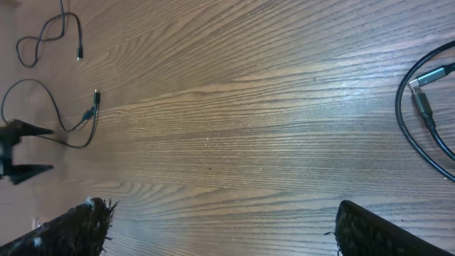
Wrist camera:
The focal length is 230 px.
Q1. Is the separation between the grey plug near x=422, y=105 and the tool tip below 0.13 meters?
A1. no

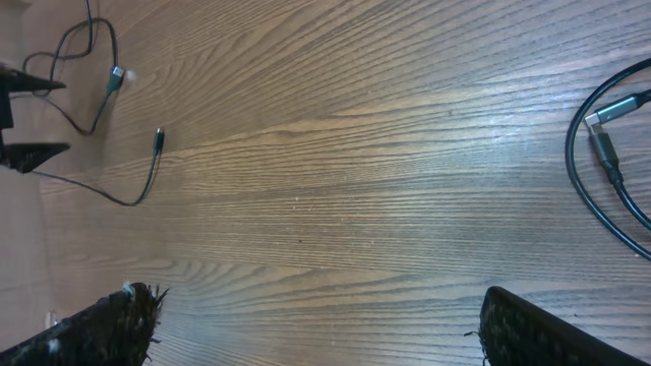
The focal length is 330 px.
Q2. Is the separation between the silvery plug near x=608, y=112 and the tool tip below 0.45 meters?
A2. yes

